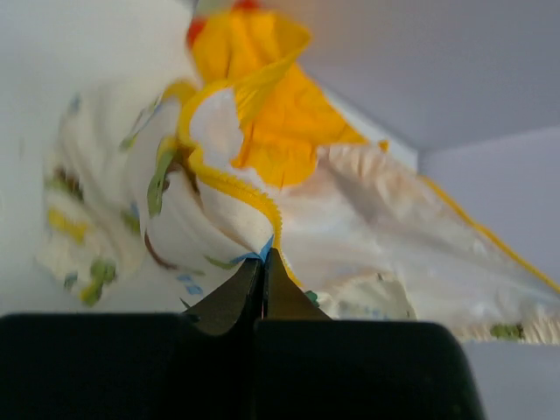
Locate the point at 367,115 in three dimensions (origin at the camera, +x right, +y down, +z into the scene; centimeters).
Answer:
(18.7, -20.2, 71.5)

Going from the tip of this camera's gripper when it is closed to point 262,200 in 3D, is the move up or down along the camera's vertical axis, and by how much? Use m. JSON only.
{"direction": "up", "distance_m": 0.023}

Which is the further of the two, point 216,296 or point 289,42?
point 289,42

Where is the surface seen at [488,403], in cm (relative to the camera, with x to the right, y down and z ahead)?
(45.2, 41.2, 72.8)

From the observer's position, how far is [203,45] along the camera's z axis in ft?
1.400

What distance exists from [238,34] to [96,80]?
170 mm

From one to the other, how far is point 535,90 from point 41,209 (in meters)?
0.740

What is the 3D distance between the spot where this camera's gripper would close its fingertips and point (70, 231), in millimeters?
271

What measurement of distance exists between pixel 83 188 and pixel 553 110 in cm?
78.8

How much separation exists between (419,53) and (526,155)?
1.365ft

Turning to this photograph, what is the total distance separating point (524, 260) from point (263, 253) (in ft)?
2.581

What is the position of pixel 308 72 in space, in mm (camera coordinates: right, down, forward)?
(50, -237, 578)

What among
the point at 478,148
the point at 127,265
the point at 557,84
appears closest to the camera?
the point at 127,265

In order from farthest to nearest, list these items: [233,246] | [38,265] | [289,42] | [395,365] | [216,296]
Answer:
[289,42]
[38,265]
[233,246]
[216,296]
[395,365]

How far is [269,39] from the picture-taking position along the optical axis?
1.405 feet

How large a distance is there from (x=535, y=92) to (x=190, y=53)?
575 millimetres

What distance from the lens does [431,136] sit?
795 millimetres

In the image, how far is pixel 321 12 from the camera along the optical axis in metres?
0.446

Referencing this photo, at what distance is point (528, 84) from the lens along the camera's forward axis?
562 mm

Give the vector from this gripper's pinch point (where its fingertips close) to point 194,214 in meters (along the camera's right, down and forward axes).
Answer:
(-0.032, -0.017, 0.007)

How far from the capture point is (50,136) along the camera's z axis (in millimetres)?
331

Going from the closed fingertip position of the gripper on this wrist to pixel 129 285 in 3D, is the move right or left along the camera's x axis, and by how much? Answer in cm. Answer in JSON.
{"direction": "left", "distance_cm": 14.9}

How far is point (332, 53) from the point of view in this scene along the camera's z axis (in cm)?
52.8

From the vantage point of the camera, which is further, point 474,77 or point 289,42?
point 474,77

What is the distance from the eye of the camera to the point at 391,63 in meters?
0.539

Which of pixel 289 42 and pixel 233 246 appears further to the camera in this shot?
pixel 289 42

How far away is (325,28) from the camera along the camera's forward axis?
47.4 centimetres
